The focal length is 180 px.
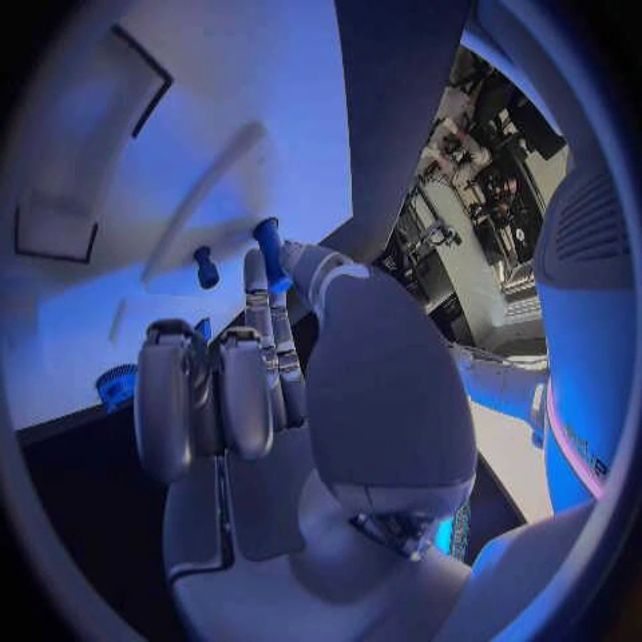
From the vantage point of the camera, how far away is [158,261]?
0.086 meters

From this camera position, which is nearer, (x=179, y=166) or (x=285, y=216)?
(x=179, y=166)

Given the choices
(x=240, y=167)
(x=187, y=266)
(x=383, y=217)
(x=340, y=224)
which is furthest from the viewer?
(x=383, y=217)

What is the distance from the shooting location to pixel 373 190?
196 mm

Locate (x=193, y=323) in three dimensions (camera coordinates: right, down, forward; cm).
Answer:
(-13.5, 0.3, 17.0)

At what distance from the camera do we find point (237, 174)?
8.1 cm

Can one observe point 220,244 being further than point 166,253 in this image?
Yes

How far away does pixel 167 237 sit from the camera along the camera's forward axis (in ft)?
0.261

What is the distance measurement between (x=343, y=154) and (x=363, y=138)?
0.066ft

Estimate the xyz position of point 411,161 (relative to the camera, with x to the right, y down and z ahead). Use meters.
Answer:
(0.119, -0.161, 0.177)

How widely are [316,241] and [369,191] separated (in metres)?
0.084

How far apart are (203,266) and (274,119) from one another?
0.082 m

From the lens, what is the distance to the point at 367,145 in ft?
0.400

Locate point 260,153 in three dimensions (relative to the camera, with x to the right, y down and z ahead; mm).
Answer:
(-31, -74, 81)

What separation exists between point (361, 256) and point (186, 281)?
402mm

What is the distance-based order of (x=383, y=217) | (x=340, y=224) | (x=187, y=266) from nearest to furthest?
1. (x=187, y=266)
2. (x=340, y=224)
3. (x=383, y=217)

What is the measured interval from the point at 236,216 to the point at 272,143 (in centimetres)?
4.4

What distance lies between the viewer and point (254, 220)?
0.119 m

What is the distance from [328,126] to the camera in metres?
0.090

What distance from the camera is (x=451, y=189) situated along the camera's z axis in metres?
2.108

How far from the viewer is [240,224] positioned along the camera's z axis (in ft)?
0.366

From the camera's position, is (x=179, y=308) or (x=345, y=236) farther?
(x=345, y=236)

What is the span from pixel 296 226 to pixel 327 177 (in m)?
0.049
